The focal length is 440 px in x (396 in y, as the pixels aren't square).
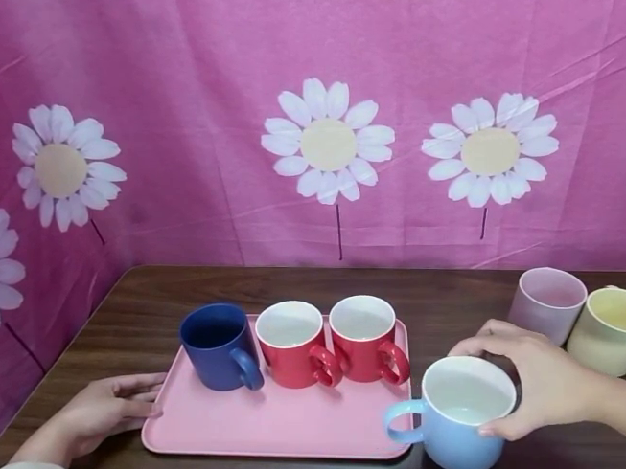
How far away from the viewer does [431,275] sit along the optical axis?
2.372 feet

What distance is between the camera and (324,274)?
74.7 cm

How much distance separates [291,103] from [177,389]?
0.429 meters

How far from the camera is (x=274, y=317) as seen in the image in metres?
0.521

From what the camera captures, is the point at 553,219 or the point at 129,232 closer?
the point at 553,219

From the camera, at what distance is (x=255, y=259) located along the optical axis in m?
0.755

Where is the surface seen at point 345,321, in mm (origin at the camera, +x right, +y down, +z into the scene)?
(39, 113, 513)

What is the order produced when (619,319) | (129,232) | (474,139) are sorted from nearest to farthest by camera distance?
1. (619,319)
2. (474,139)
3. (129,232)

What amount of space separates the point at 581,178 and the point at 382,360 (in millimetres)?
408

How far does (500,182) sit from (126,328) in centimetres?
60.0

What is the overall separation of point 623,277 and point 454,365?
439 millimetres

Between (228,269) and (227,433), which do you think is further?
(228,269)

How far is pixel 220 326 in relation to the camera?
52.7 centimetres

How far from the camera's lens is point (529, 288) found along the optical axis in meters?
0.537

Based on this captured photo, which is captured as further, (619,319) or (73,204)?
(73,204)

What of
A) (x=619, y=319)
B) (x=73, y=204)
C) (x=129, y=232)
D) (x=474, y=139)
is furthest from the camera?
(x=129, y=232)

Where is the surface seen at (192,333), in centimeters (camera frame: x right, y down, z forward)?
(-13.9, 12.8, 52.1)

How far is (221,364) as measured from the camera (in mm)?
518

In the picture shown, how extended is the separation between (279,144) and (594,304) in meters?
0.461

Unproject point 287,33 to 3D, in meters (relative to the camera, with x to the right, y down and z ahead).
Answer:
(-0.029, -0.267, 0.552)

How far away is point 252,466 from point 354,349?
0.576ft

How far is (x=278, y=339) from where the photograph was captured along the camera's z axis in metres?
0.507

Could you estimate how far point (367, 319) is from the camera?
51.0 cm
